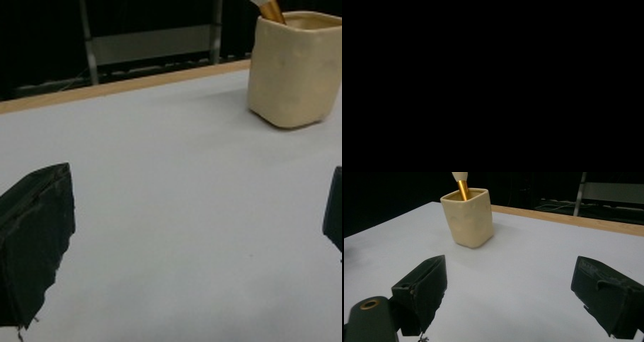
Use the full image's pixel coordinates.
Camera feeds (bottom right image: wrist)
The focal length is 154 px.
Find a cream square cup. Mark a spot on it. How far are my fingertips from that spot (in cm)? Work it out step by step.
Where the fingertips would meet: pixel (505, 265), depth ~ 11.2 cm
Cream square cup: pixel (468, 217), depth ~ 29.8 cm
Forward = object depth - fingertip depth = 29.8 - 11.2 = 18.6 cm
Right of the fingertips ~ -5.8 cm
Down from the fingertips ~ -8.4 cm
Distance = sqrt(forward**2 + right**2 + down**2) = sqrt(18.6**2 + (-5.8)**2 + (-8.4)**2) = 21.2 cm
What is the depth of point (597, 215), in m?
1.654
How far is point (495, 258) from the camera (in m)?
0.318
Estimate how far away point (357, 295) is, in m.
0.279
